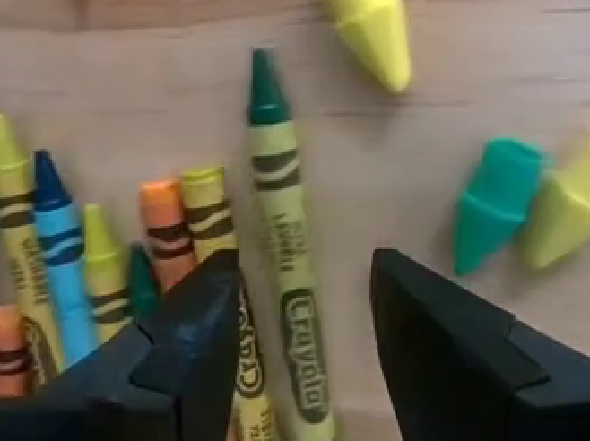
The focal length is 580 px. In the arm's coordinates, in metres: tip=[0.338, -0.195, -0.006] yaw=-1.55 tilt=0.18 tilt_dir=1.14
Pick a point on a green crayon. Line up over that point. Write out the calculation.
Green crayon: at (286, 226)
Spot straight below the gripper: (310, 280)
Gap right in the picture ≈ -0.005 m
Gap up in the picture ≈ 0.010 m
Picture right, in the arm's axes = (cos(yaw), sin(yaw)) = (cos(-1.55), sin(-1.55)) = (0.021, -1.000)
Picture up, in the arm's axes = (-sin(yaw), cos(yaw)) = (1.000, 0.021)
Move = gap right * picture right + gap up * picture up = -0.005 * (0.021, -1.000) + 0.010 * (1.000, 0.021) = (0.010, 0.005) m
Goal = tip + move = (0.338, -0.195) + (0.010, 0.005) = (0.348, -0.190) m
Length of the move = sqrt(0.010^2 + 0.005^2) = 0.011 m
Already lined up (within 0.02 m)? 0.011 < 0.02, so yes
